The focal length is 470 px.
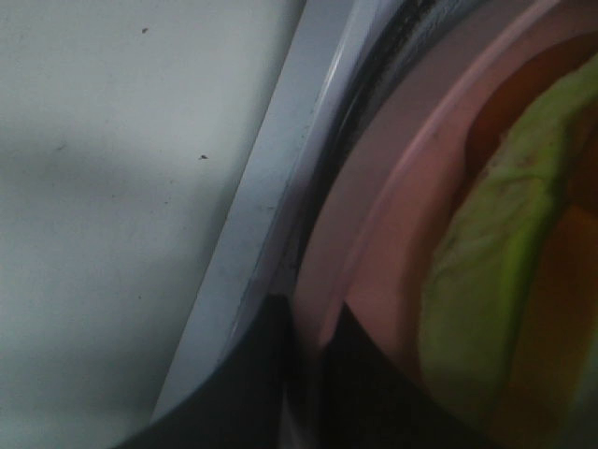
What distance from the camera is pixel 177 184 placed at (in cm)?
17.3

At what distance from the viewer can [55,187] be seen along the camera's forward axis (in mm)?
153

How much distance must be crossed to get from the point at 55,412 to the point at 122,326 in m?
0.039

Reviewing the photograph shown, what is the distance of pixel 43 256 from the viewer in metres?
0.158

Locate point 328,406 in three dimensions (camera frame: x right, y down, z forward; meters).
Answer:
(0.006, 0.038, 0.089)

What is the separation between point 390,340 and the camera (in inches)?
4.97

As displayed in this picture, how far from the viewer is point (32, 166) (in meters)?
0.149

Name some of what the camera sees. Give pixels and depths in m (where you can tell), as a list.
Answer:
- plate (392,263): 0.119 m
- glass turntable (375,83)

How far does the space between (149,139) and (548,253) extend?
0.421 ft

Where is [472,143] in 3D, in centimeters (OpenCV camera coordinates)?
(4.2, -1.5, 11.4)

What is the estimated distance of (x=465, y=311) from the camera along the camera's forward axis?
0.401 feet

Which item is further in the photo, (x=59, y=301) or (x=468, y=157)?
(x=59, y=301)

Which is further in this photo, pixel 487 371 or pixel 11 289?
pixel 11 289

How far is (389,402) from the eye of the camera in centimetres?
7.1

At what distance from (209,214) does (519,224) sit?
0.366 ft

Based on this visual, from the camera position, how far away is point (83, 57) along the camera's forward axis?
5.79 inches

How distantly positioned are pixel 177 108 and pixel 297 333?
100mm

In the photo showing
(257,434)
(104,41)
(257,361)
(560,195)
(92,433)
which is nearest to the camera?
(257,434)
